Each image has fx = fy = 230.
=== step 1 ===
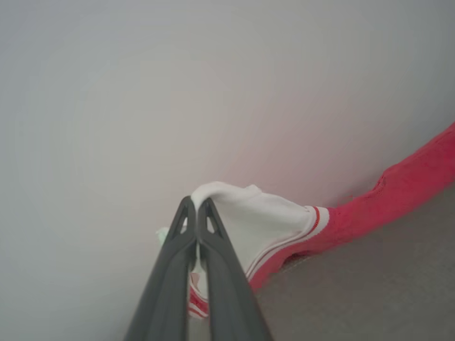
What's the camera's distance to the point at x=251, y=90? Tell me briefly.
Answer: It's 24.3 centimetres away.
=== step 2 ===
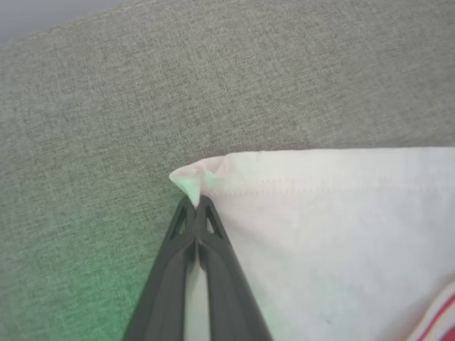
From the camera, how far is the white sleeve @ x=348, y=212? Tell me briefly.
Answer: The camera is 10.9 centimetres from the white sleeve @ x=348, y=212.
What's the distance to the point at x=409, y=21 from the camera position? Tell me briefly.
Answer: About 13.1 centimetres from the camera.
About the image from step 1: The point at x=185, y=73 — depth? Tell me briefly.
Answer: 25.0 centimetres from the camera.
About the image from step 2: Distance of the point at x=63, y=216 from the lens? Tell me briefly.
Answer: It's roughly 10.0 centimetres from the lens.
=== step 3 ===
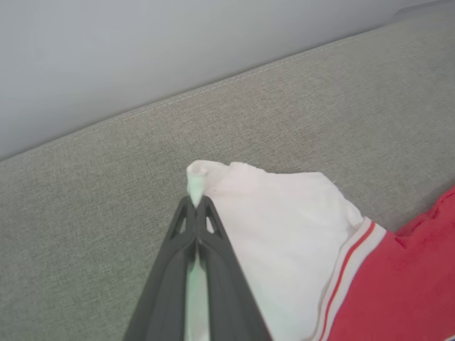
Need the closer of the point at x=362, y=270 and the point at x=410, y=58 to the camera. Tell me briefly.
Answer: Pretty sure it's the point at x=362, y=270.
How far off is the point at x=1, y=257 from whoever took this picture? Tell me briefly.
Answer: About 14.9 centimetres.
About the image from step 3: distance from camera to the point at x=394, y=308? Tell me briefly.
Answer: 17.3 centimetres, roughly.
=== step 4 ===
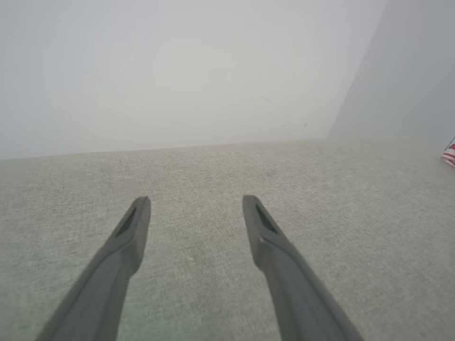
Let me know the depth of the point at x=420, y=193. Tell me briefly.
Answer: Roughly 25.0 centimetres.
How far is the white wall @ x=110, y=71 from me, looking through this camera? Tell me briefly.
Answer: Approximately 35.0 centimetres.
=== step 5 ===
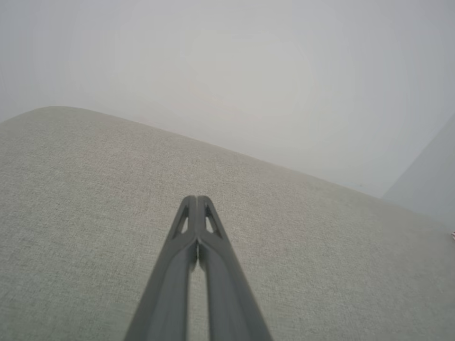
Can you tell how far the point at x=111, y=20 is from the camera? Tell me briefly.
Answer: Around 50.0 centimetres.
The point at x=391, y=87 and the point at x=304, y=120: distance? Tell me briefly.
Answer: About 23.3 centimetres.
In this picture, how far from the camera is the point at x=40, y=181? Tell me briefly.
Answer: That's 24.1 centimetres.
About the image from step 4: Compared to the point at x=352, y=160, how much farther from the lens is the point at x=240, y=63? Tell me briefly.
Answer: Roughly 16.3 centimetres farther from the camera.
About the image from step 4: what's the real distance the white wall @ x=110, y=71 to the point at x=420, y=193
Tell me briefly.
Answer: approx 42.9 centimetres
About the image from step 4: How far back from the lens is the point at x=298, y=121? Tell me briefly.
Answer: Somewhere near 62.0 centimetres.
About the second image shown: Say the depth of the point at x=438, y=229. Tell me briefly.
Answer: I'd estimate 11.2 centimetres.
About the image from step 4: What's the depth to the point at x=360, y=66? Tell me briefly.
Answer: Somewhere near 60.5 centimetres.
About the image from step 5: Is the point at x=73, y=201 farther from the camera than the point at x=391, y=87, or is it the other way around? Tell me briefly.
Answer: The point at x=391, y=87 is more distant.
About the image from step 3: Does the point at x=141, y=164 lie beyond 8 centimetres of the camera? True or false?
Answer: True
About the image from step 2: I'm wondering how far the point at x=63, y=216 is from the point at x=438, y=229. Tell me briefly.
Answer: Around 17.0 centimetres.
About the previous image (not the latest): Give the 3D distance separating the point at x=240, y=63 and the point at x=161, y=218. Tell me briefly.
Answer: About 37.5 centimetres, straight-line.
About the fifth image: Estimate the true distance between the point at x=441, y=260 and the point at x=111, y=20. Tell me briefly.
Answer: 75.7 centimetres or so.
